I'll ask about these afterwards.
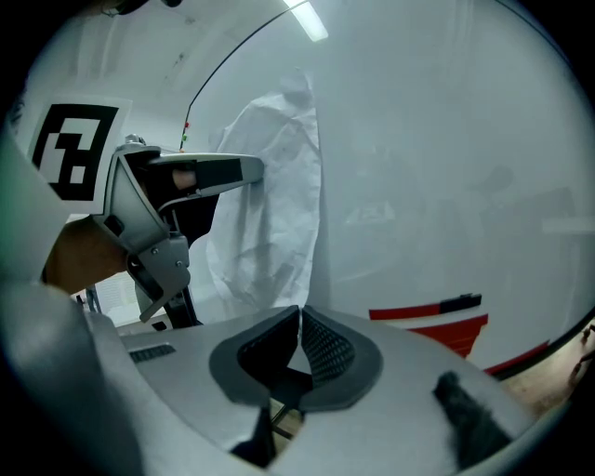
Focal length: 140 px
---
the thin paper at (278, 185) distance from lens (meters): 0.14
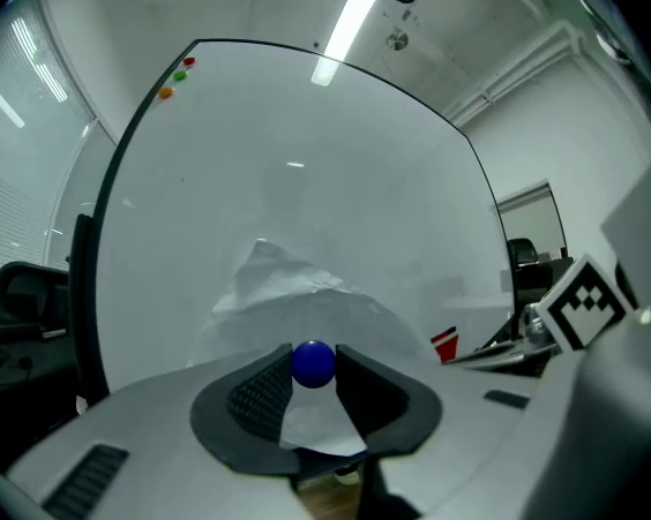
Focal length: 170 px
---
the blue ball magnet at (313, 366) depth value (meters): 0.09
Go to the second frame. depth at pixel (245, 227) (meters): 0.18
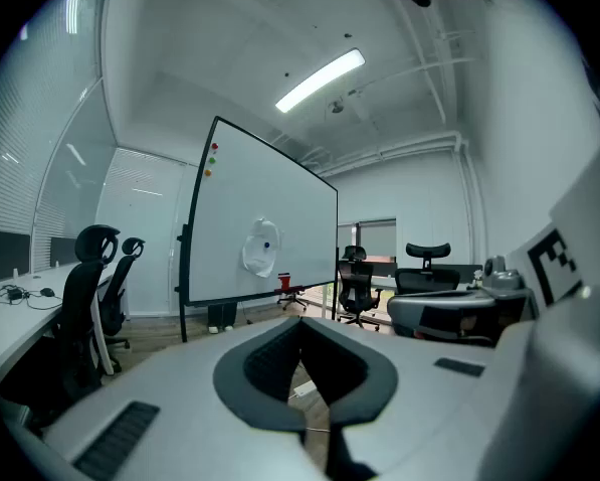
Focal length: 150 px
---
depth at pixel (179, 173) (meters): 1.87
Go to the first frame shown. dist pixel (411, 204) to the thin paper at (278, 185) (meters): 0.12
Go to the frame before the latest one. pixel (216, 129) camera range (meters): 0.19
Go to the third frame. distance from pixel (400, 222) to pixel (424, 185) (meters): 0.77
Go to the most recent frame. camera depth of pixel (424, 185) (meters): 2.04
